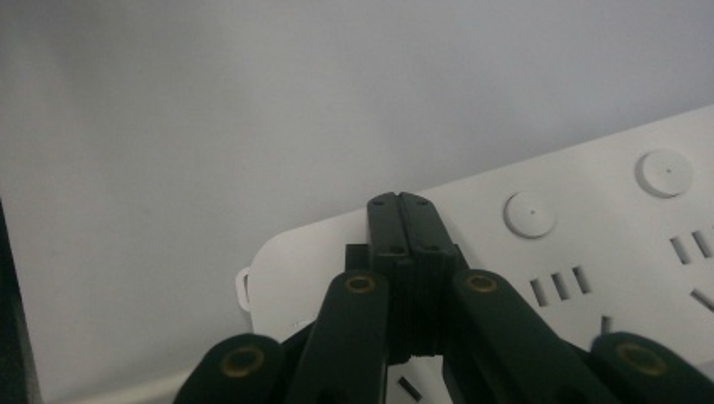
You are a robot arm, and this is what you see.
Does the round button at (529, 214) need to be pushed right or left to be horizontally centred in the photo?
left
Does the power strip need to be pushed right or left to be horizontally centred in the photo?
left
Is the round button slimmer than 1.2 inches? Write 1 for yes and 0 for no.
1
